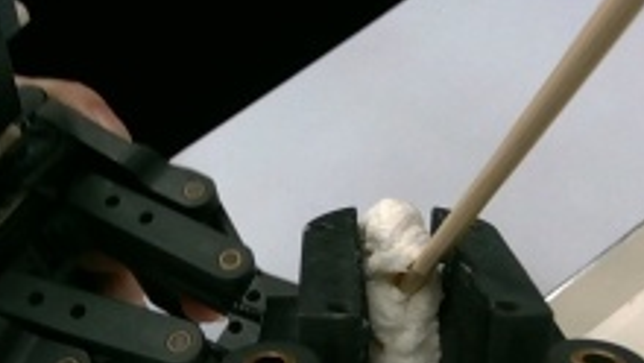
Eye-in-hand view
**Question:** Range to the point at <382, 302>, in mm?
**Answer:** 93

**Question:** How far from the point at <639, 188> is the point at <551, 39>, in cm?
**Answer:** 13.9

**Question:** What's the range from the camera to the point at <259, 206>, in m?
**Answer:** 0.376

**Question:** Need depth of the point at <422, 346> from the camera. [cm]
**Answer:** 9.3

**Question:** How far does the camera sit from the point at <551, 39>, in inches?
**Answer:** 13.9

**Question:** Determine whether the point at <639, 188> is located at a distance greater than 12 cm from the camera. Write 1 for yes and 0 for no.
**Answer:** 1

